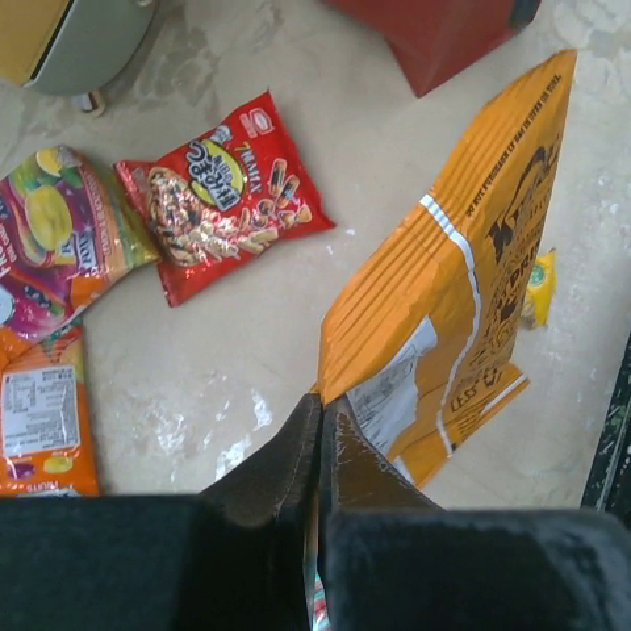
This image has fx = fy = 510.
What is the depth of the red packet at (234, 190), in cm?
39.2
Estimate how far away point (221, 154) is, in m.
0.372
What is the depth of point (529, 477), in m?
0.383
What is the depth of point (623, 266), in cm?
40.0
